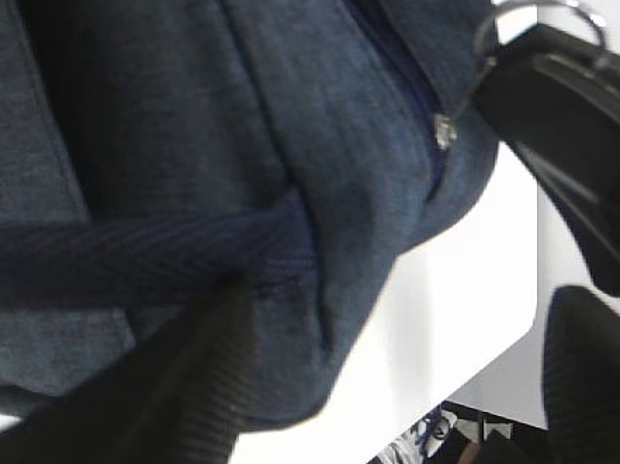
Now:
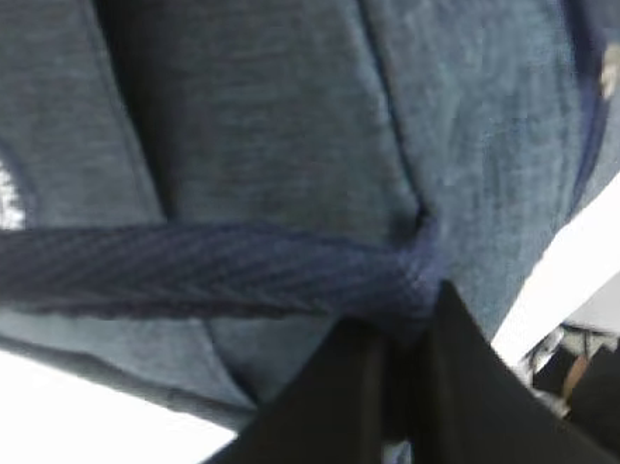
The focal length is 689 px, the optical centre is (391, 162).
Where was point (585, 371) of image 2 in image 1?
[474, 460]
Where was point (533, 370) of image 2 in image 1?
[424, 456]
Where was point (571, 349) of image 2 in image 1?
[463, 435]
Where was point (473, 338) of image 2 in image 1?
on the gripper
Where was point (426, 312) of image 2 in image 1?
on the gripper
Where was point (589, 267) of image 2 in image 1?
[476, 346]
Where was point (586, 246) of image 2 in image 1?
[474, 325]
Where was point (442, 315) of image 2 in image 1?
on the gripper
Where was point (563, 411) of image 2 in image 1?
out of view
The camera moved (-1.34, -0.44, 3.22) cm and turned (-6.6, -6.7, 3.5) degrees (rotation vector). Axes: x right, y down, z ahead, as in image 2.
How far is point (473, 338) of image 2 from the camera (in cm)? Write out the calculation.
In image 1: it moves with the camera, so can't triangulate
Depth by eye ≈ 9.6 cm
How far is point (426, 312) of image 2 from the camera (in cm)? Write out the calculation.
In image 1: it moves with the camera, so can't triangulate
Depth by eye ≈ 10.2 cm
